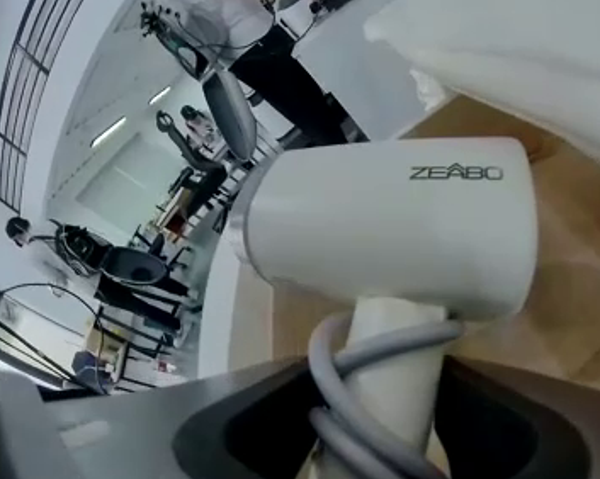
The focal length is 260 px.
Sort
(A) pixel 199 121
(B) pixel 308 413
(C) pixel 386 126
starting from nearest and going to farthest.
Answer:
(B) pixel 308 413 → (C) pixel 386 126 → (A) pixel 199 121

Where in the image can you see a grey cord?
(379, 435)

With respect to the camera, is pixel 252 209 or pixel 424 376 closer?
pixel 424 376

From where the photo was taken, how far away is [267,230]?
10.1 cm

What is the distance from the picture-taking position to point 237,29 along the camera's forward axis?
1118 mm

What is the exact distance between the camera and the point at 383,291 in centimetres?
8.5

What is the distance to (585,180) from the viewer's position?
10.2 cm

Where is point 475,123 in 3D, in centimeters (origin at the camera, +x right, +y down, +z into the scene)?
(12.8, -9.1, 15.2)

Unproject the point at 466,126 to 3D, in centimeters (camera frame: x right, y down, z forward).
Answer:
(12.2, -8.8, 15.5)

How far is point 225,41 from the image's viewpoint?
115.8cm

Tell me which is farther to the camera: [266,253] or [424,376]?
[266,253]

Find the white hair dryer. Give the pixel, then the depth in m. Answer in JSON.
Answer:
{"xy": [396, 230], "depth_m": 0.075}

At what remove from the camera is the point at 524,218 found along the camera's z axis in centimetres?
5.5

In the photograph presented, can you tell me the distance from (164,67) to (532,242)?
17.513ft

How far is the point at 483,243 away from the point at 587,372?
0.374 feet

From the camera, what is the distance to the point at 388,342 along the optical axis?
0.074 metres

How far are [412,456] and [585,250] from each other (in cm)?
15.3

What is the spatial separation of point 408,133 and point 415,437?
0.180 meters

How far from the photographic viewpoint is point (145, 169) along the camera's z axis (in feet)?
14.406
